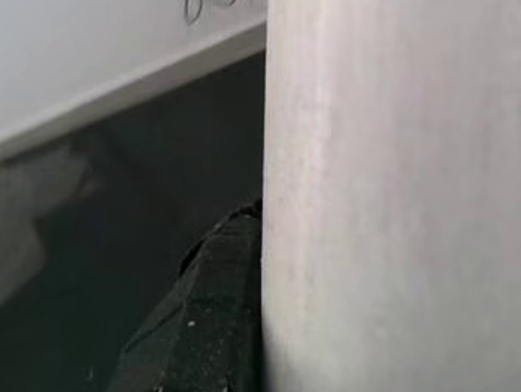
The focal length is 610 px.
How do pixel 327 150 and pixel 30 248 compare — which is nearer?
pixel 327 150

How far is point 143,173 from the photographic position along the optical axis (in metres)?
0.442

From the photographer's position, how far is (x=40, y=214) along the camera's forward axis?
1.419 feet

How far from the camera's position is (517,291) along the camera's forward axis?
0.059 metres

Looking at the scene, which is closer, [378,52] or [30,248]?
[378,52]

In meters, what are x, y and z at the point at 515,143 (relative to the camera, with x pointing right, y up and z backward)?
(0.026, 0.005, -0.058)

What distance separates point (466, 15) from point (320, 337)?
0.035 metres

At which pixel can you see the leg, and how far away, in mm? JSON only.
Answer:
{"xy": [414, 135], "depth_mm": 57}

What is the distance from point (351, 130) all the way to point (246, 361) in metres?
0.027

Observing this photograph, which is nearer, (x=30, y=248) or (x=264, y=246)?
(x=264, y=246)

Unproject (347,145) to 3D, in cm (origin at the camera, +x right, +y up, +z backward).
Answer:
(0.9, 0.5, -6.0)

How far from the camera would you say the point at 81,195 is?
0.438m

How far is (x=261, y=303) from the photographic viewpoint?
72 millimetres

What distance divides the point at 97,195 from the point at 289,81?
1.269ft

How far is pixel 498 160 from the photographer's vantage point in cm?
5.8

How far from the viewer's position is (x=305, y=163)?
6.4 centimetres

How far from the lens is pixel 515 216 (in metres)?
0.059
